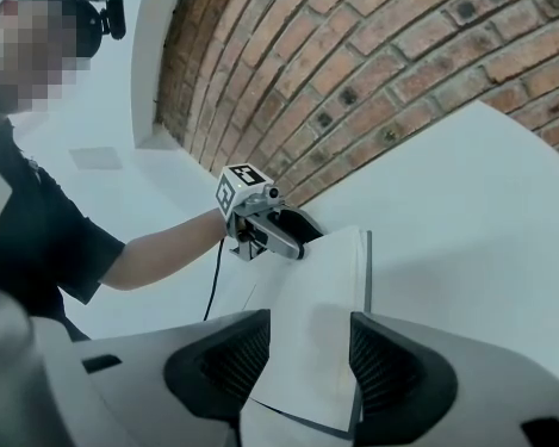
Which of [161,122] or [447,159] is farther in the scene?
[161,122]

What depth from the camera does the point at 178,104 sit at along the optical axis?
1.879ft

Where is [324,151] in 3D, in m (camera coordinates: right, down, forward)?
(0.113, -0.186, 0.438)

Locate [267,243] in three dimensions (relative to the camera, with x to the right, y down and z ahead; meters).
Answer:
(-0.017, 0.029, 0.258)

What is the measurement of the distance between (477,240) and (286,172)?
0.508 m

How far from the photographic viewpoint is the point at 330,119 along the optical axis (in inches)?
14.68

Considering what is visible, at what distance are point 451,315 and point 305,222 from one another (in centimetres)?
24.2

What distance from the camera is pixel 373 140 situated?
13.84 inches

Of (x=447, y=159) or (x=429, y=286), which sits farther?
(x=447, y=159)

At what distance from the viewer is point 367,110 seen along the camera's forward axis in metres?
0.316

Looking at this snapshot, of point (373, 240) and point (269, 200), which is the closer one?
point (373, 240)

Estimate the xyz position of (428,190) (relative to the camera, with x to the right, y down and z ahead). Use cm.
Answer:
(18.2, -4.3, 17.5)

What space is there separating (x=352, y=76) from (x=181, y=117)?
62.2 centimetres

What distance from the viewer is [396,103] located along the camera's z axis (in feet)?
0.899

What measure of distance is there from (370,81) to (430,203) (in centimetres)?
28.5

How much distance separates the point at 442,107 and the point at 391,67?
12.7 cm

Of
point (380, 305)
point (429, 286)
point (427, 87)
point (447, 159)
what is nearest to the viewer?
point (429, 286)

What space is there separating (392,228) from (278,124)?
40.2cm

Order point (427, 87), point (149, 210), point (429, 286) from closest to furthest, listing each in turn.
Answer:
point (429, 286) → point (427, 87) → point (149, 210)

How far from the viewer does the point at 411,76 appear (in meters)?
0.225

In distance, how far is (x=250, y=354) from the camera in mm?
78

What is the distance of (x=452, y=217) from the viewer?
0.409 feet

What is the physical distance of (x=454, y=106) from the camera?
209 millimetres
